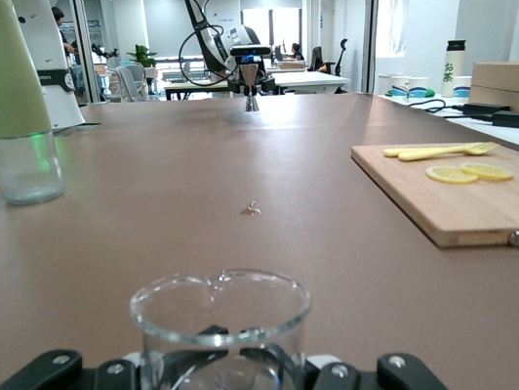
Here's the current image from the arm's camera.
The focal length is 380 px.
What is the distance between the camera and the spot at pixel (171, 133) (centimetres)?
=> ~88 centimetres
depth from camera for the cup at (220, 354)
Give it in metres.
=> ~0.10 metres
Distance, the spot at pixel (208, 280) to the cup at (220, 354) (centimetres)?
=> ~5 centimetres
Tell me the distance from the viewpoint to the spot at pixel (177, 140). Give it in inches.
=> ~32 inches
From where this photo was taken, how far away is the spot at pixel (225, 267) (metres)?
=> ~0.31 metres
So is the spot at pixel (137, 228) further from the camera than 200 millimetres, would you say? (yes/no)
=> Yes
